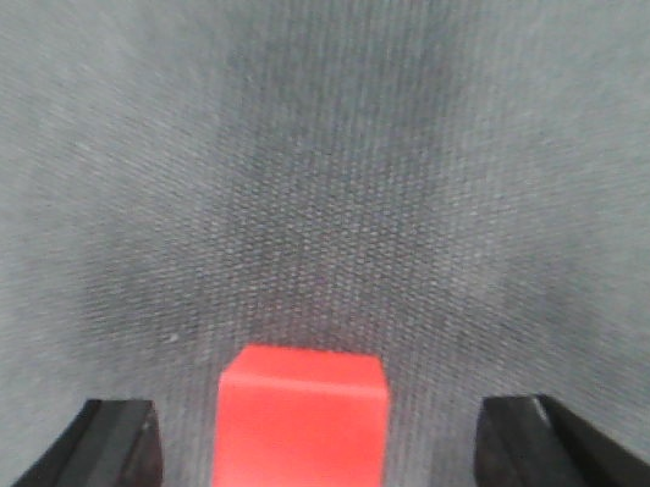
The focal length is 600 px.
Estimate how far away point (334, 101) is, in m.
0.147
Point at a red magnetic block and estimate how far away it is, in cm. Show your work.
Position in the image: (302, 414)
Endpoints: (215, 443), (383, 459)
Apparent size = √((383 - 215)² + (459 - 443)²) = 169 px
Actual size ≈ 3.2 cm
Distance = focal length · actual size / apparent size = 600 · 3.2 / 169 = 11.4 cm
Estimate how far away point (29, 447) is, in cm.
15.4
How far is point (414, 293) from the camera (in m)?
0.149
